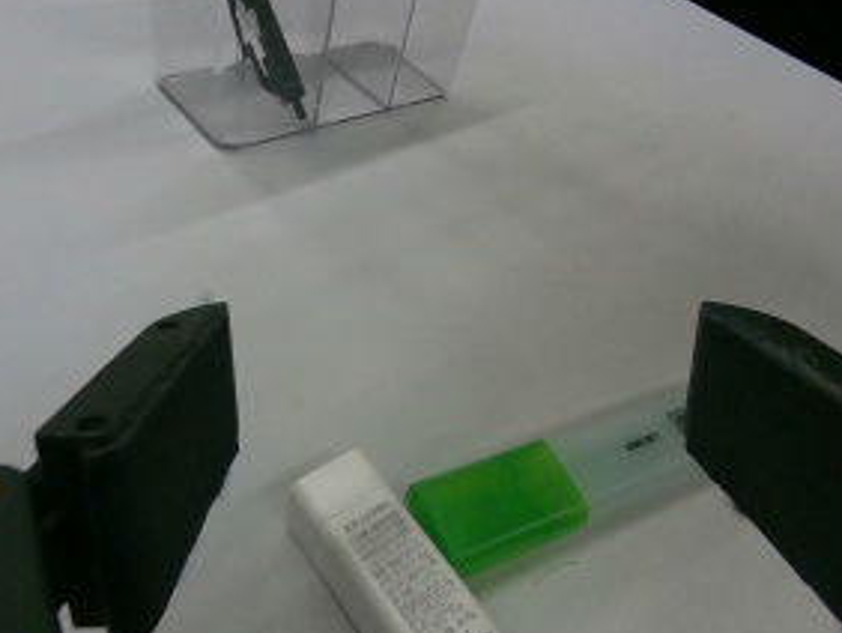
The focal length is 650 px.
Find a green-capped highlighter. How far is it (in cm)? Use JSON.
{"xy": [503, 500], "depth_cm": 15.6}
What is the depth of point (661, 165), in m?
0.33
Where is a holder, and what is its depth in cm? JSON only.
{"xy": [377, 28], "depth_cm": 25.9}
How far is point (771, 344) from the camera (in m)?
0.08
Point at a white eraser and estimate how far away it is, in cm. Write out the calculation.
Location: (383, 556)
Endpoints: (344, 611), (433, 545)
Size in pixels = sqrt((433 - 344)^2 + (611 - 545)^2) = 111 px
True size ≈ 2.4 cm
Depth = focal length * true size / size in pixels = 650 * 2.4 / 111 = 14.1 cm
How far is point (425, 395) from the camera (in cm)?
19.2
